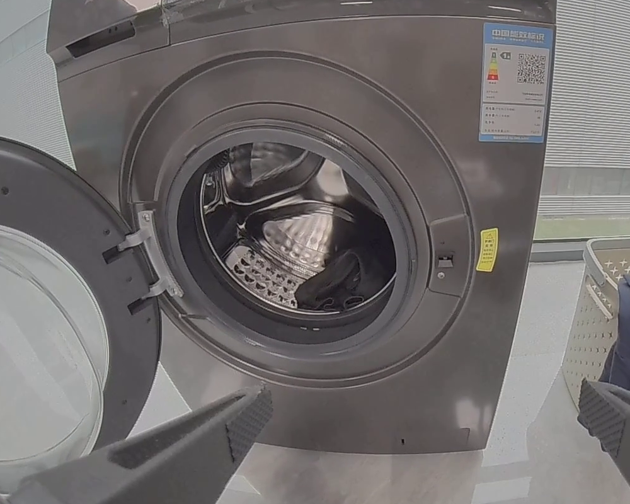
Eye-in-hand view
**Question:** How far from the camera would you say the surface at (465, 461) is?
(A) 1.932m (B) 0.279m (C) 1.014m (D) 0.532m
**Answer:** D

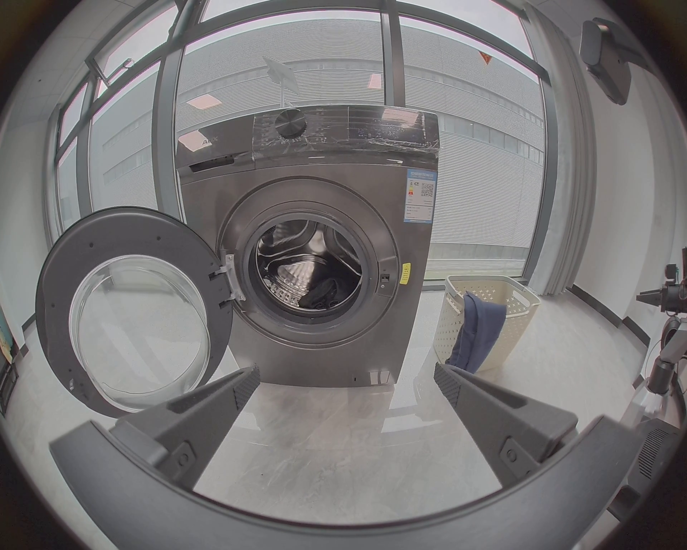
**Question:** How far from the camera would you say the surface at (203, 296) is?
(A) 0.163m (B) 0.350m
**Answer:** B

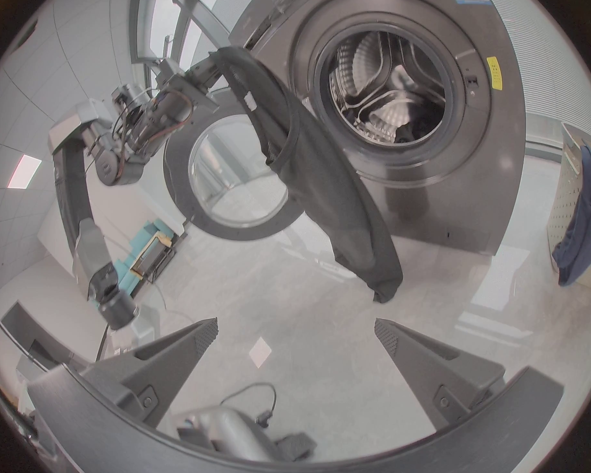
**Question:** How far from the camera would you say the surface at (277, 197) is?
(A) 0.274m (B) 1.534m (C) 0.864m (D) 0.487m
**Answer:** D

